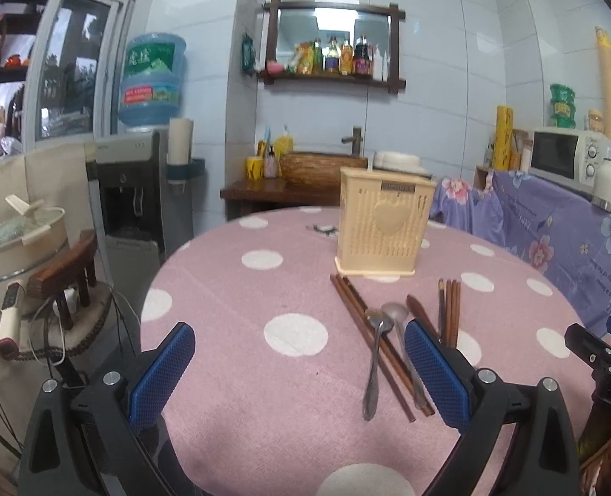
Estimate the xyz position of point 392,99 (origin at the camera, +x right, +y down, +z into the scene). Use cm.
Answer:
(46.5, -78.7, 117.4)

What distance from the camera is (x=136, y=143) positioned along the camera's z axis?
0.710 meters

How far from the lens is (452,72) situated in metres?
1.049

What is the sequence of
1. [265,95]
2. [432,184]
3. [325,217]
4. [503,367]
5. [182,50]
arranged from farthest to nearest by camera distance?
1. [265,95]
2. [182,50]
3. [325,217]
4. [432,184]
5. [503,367]

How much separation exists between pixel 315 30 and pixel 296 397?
1.577 metres

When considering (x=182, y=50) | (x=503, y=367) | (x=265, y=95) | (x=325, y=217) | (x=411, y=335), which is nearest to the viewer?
(x=411, y=335)

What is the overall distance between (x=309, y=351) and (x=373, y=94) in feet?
4.435

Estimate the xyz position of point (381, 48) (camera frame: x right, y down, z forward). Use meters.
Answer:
(0.418, -1.079, 1.068)

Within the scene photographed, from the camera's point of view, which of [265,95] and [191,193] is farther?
[265,95]

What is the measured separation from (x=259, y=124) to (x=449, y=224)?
3.515 feet

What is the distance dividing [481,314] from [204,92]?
45.62 inches

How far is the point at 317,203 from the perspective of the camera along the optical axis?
0.962 meters

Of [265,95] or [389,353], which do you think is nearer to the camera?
[389,353]

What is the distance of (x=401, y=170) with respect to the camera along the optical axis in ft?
2.814

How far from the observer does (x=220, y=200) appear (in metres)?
1.069

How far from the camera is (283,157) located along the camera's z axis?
102.6 centimetres

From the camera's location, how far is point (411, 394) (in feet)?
0.642

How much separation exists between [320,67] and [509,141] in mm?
1050

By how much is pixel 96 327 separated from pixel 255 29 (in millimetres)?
1440

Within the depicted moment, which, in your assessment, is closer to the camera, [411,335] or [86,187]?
[411,335]

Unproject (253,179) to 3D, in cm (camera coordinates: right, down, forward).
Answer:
(-24.8, -32.8, 120.9)

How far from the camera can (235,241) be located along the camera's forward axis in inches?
19.50

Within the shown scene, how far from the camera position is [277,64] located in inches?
42.55
